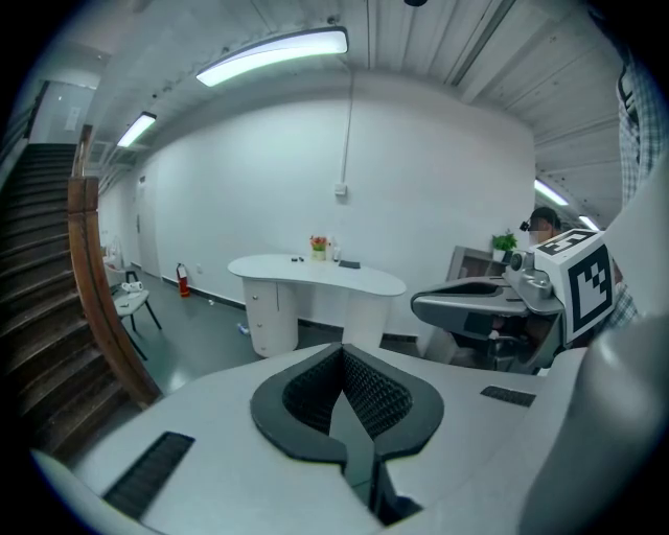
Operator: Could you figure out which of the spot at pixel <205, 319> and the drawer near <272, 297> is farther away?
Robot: the spot at pixel <205, 319>
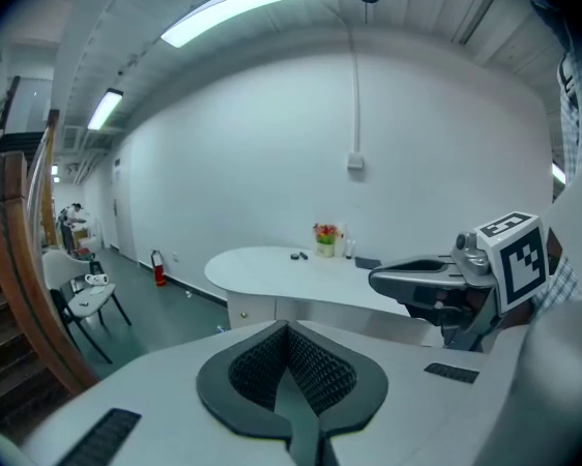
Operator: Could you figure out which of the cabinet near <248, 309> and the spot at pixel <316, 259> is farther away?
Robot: the spot at pixel <316, 259>
